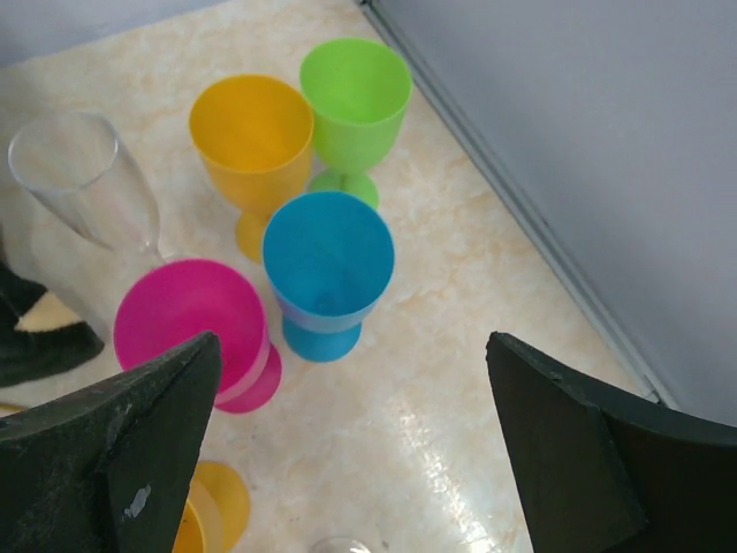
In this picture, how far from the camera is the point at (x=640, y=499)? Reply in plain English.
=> The distance from the camera to the point at (x=640, y=499) is 7.0 cm.
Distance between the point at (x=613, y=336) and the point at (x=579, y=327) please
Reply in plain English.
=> Between the point at (x=613, y=336) and the point at (x=579, y=327), the distance is 8.3 cm.
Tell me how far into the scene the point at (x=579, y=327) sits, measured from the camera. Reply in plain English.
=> In camera coordinates, the point at (x=579, y=327) has a depth of 45.4 cm.
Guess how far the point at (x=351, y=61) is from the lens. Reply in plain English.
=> Looking through the camera, the point at (x=351, y=61) is about 35.2 cm away.
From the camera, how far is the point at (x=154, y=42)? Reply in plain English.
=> From the viewpoint of this photo, the point at (x=154, y=42) is 52.8 cm away.
